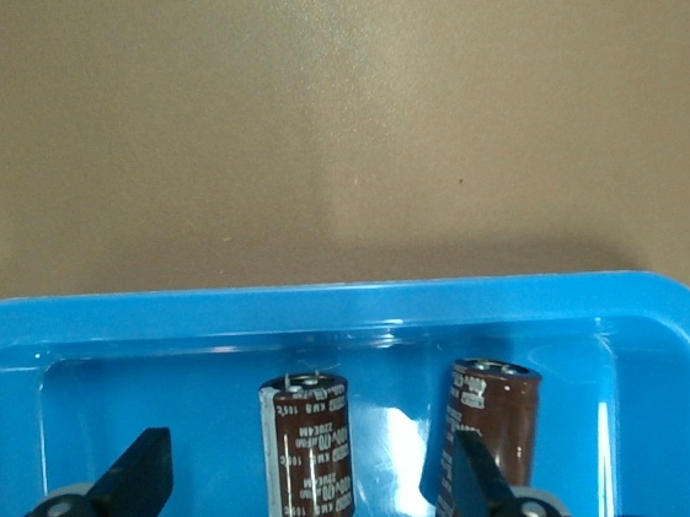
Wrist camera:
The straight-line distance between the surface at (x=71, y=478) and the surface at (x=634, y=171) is 241 millimetres.
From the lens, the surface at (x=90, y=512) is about 102 millimetres away.
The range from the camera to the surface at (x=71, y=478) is 170 millimetres.
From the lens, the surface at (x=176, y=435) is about 173 millimetres away.
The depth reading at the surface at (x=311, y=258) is 177 millimetres.
